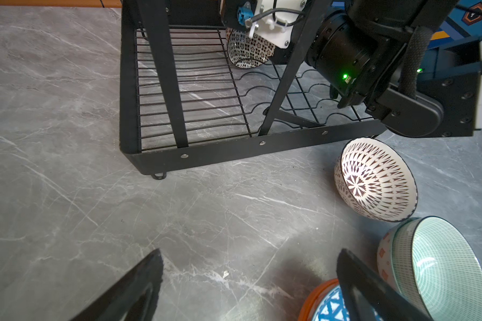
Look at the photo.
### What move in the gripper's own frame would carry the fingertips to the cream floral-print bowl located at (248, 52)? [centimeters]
0.1 centimetres to the left; 9.9 centimetres up; 30.0 centimetres forward.

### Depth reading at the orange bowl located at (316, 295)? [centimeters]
17.5 centimetres.

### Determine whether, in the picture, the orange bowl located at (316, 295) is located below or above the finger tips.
Below.

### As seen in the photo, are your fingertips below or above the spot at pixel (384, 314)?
Above.

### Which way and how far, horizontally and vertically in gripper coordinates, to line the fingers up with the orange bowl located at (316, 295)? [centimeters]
6.5 centimetres to the right; 10.4 centimetres down.

